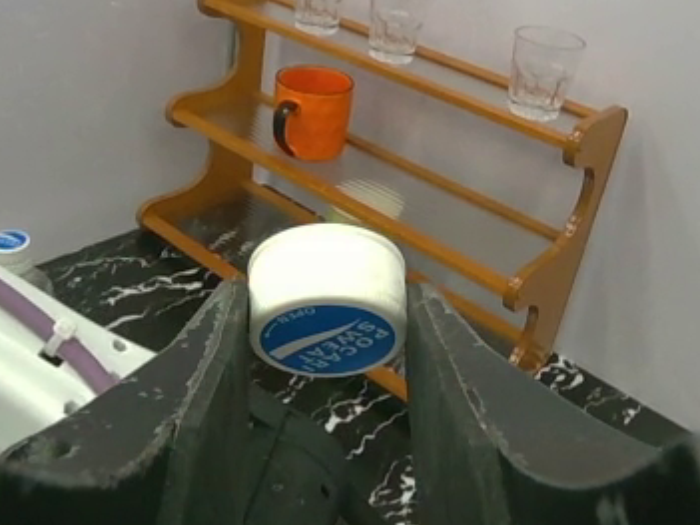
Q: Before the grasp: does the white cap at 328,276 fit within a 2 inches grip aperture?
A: yes
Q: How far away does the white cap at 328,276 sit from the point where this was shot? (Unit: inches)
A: Roughly 5.1 inches.
